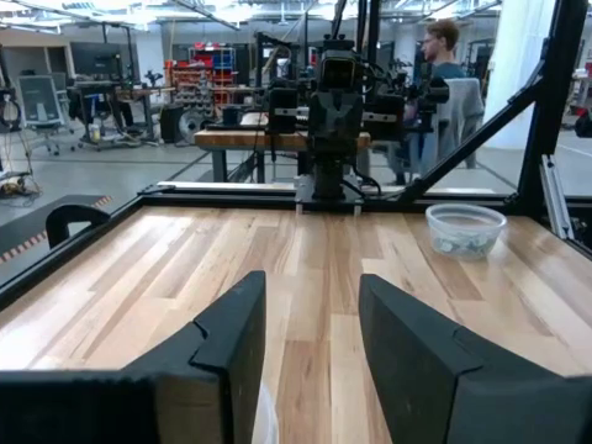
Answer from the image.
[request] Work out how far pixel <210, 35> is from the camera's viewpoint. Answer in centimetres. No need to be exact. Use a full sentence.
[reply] The estimated depth of pixel <210, 35> from the camera is 440 centimetres.
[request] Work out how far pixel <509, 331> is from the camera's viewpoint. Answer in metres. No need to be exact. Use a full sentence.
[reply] Looking through the camera, pixel <509, 331> is about 0.41 metres away.
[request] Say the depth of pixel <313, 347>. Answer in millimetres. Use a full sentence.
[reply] The distance from the camera to pixel <313, 347> is 393 millimetres.
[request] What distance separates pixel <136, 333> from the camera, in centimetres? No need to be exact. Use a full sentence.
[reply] Measured from the camera, pixel <136, 333> is 41 centimetres away.
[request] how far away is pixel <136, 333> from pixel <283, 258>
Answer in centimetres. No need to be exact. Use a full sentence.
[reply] From pixel <283, 258> to pixel <136, 333> it is 23 centimetres.
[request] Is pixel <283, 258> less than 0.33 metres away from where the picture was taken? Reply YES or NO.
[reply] NO
